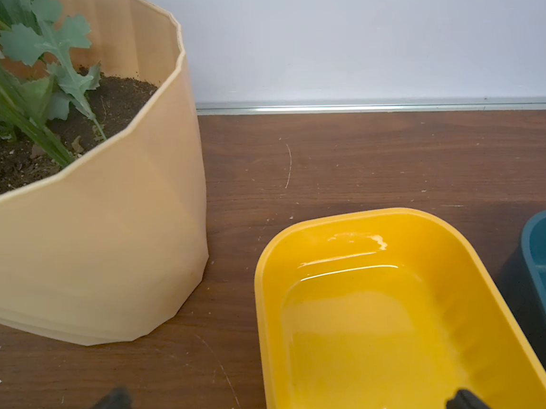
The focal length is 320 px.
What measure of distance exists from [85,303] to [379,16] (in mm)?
410

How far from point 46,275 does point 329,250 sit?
0.203 m

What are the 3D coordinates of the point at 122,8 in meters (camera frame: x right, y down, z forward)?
(-0.103, -0.127, 0.224)

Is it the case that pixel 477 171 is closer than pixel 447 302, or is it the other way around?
pixel 447 302

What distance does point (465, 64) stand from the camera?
0.428 metres

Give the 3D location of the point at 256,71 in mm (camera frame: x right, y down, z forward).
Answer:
(-22, -171, 437)

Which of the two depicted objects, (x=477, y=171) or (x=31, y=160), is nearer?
(x=31, y=160)

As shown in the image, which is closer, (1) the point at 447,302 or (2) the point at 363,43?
(1) the point at 447,302

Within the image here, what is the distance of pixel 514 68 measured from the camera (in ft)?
1.418

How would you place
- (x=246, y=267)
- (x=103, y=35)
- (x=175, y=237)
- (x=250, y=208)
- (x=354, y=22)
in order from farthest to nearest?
(x=354, y=22), (x=250, y=208), (x=246, y=267), (x=103, y=35), (x=175, y=237)

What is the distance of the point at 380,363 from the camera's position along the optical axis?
249 mm

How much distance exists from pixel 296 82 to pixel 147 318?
339 mm

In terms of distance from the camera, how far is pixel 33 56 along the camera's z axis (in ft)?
0.631

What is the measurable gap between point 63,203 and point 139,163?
0.112 feet

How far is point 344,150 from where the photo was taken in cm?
39.4

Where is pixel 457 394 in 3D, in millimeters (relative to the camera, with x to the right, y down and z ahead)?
(50, 48, 85)

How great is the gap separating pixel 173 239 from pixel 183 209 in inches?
0.79

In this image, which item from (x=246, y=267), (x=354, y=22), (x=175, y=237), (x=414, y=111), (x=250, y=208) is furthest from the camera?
(x=414, y=111)

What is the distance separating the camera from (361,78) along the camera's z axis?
44.3 cm

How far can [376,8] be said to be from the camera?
378 millimetres

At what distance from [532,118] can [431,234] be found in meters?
0.303

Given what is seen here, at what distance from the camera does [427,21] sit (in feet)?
1.274

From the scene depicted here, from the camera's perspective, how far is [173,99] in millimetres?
161
